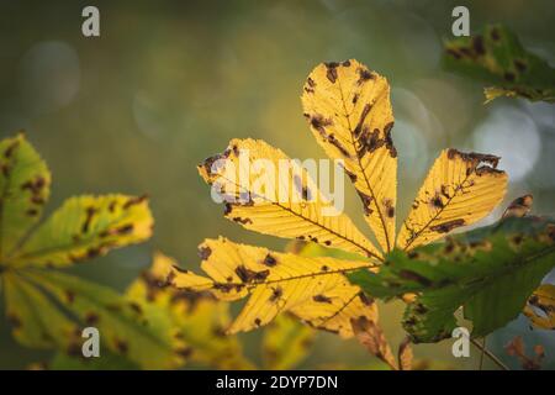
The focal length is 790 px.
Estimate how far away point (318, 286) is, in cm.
44.2
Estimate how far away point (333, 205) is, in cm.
45.1
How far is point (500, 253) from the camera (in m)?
0.363
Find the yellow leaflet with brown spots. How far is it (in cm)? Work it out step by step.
Position in the image: (276, 284)
Endpoints: (173, 269), (373, 304)
Apparent span = sqrt((373 - 173)**2 + (304 - 269)**2) = 203 px
Real span ~ 11.3 cm
Depth = focal length * real span / apparent span = 790 * 11.3 / 203 = 44.0 cm
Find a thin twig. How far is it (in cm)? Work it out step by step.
Position in the image: (490, 354)
Endpoints: (470, 340), (509, 369)
Apparent span = sqrt((509 - 470)**2 + (369 - 340)**2) = 49 px
Real span ~ 2.6 cm
Depth = focal length * real span / apparent span = 790 * 2.6 / 49 = 41.9 cm
